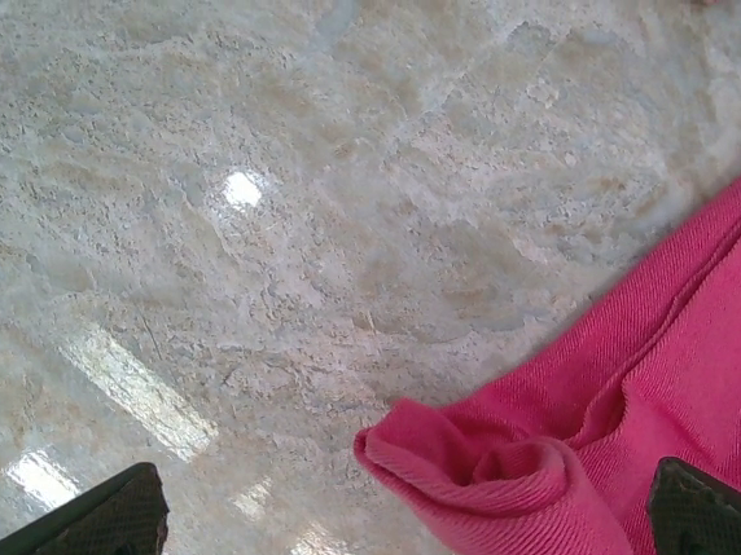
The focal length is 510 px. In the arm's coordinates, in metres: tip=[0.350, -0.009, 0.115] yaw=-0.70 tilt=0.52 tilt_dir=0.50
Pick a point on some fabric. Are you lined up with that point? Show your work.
Fabric: pixel (689, 365)
Going straight down, the gripper lands at: (351, 401)
Offset right in the image ≈ 0.142 m
Offset up in the image ≈ 0.012 m
Image right, in the arm's axes = (cos(yaw), sin(yaw)) = (cos(-0.70), sin(-0.70)) = (0.765, -0.644)
Image up, in the arm's axes = (-sin(yaw), cos(yaw)) = (0.644, 0.765)
Move = offset right × image right + offset up × image up = 0.142 × (0.765, -0.644) + 0.012 × (0.644, 0.765) = (0.116, -0.082) m
Goal = tip + move = (0.350, -0.009) + (0.116, -0.082) = (0.466, -0.091) m
Length of the move = √(0.116² + (-0.082)²) = 0.142 m
Lined up (within 0.02 m)? 0.142 ≥ 0.02, so no
